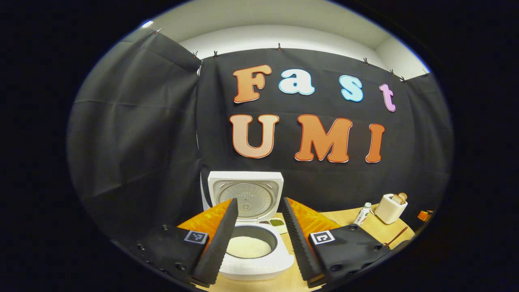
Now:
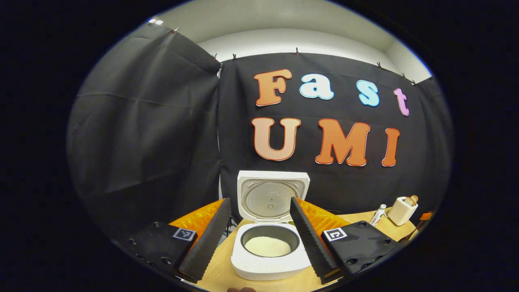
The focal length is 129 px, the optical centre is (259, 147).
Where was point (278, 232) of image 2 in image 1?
[256, 232]
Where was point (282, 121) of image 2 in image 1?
[260, 118]
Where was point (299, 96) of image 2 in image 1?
[278, 92]
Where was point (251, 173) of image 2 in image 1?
[222, 174]
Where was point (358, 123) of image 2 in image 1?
[340, 119]
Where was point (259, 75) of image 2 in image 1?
[238, 71]
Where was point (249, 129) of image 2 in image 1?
[227, 126]
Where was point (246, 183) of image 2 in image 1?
[217, 184]
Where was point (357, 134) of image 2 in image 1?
[338, 129]
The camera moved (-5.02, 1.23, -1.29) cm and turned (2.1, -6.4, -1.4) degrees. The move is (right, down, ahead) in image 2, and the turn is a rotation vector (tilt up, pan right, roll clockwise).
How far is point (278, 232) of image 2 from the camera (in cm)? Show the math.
In image 1: (256, 232)
Lens distortion: too large to triangulate
Depth: about 40.0 cm
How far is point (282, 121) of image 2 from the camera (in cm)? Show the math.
In image 1: (260, 118)
Lens distortion: small
Corrected for the turn = (260, 118) rotated by (-2.1, 6.4, 1.4) degrees = (275, 123)
Disparity in x = 275 - 282 = -7 px, too small to triangulate
Depth: about 81.9 cm
